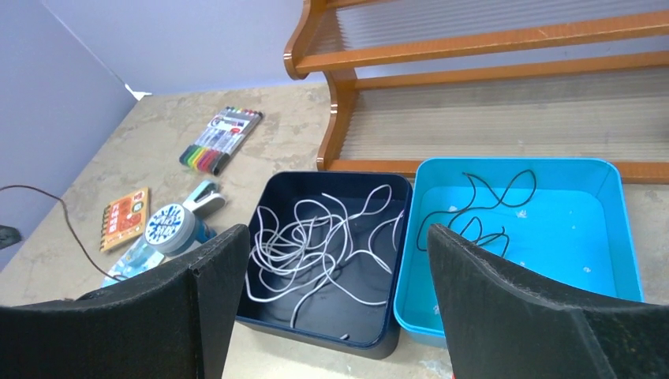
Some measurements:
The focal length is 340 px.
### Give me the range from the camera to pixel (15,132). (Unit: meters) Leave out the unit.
0.652

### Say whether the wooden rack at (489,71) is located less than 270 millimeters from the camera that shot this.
No

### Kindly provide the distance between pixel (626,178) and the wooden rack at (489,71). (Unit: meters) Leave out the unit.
0.218

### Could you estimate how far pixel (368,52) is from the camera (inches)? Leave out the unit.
13.7

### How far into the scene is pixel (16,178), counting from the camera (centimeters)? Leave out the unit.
65.6

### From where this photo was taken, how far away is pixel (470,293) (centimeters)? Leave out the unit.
10.0

